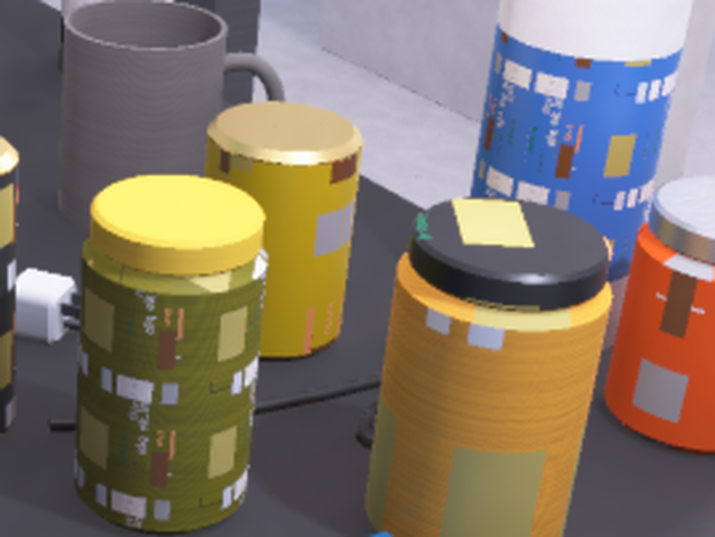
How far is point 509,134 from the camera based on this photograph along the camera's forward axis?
0.855m

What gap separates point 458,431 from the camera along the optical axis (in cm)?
67.4

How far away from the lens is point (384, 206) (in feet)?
3.422

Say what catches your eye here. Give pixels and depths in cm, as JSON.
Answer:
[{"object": "can", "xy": [299, 214], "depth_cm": 81.6}, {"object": "mug", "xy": [142, 94], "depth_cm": 92.4}, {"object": "jar", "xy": [713, 315], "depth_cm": 78.1}]

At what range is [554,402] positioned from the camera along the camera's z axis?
0.673 meters

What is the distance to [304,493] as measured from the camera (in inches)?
29.46

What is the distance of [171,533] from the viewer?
0.703 metres

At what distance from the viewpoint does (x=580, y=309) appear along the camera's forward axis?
66.6 cm
